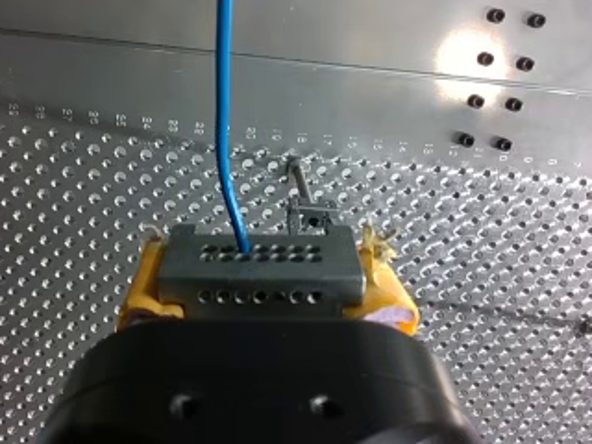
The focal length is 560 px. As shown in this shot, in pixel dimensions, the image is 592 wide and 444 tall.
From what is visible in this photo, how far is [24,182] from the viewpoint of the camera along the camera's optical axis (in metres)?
0.433

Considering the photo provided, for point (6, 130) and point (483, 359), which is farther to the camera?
point (483, 359)

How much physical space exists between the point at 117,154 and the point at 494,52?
296 mm

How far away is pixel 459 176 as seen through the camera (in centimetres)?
45.9

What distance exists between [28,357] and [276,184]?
0.277 m

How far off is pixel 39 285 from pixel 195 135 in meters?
0.189

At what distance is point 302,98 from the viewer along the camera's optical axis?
1.404 ft

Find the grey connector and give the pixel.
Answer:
[258,269]

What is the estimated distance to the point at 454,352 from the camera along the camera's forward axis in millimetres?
518

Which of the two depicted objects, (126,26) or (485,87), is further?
(485,87)

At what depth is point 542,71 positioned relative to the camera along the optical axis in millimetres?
434

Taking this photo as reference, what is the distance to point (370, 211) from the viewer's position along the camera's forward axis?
1.520ft

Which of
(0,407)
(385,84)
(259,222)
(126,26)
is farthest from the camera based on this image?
(0,407)

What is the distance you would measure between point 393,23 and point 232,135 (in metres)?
0.144

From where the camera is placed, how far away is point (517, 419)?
548mm

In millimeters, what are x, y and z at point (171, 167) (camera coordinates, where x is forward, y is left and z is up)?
(438, 99, 43)

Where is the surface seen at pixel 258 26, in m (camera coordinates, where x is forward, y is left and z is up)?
(0.408, 0.028, 0.141)

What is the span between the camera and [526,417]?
1.799ft
